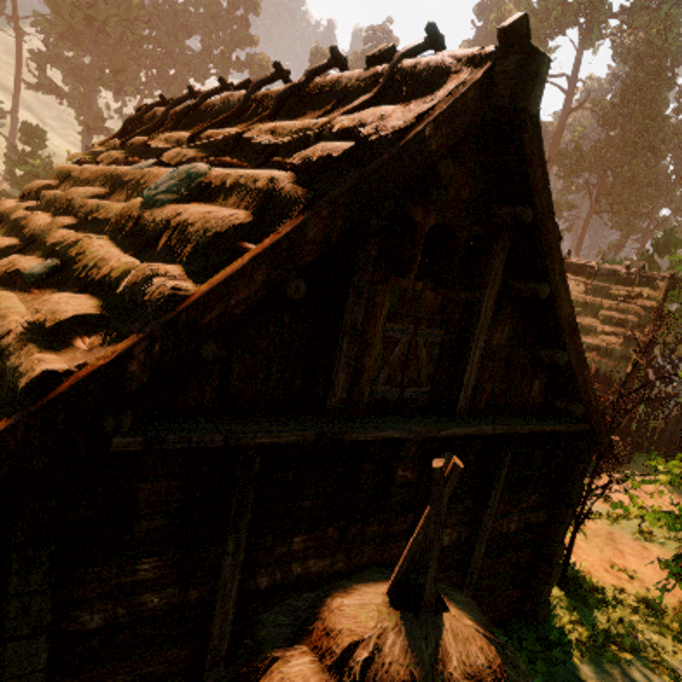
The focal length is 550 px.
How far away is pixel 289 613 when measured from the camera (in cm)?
345

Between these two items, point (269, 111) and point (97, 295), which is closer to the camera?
point (97, 295)

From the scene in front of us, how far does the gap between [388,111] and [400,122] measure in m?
0.43

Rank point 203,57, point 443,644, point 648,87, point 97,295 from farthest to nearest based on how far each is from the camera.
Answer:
point 203,57, point 648,87, point 97,295, point 443,644

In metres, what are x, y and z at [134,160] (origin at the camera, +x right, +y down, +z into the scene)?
(-3.56, -3.12, 10.61)

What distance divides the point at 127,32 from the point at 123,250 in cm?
6256

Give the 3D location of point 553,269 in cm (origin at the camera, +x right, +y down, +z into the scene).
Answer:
(274, -90, 693)

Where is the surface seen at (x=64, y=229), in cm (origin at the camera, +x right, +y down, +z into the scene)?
(-387, -154, 859)

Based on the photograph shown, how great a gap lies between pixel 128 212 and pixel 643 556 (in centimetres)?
1340

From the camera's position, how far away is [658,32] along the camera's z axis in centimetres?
5100

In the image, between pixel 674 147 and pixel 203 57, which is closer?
pixel 674 147

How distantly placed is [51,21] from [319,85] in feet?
199

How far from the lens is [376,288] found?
20.3 ft

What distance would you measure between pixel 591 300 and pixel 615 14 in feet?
143

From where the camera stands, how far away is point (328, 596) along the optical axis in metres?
3.30

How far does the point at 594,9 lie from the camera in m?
49.3

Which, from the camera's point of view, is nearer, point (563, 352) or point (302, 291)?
point (302, 291)

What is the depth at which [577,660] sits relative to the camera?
819cm

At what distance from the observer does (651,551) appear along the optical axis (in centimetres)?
1288

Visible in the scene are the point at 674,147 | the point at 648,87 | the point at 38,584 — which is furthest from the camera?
the point at 674,147

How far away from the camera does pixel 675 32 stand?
5039 centimetres

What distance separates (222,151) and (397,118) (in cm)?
343

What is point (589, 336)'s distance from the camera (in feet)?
78.6
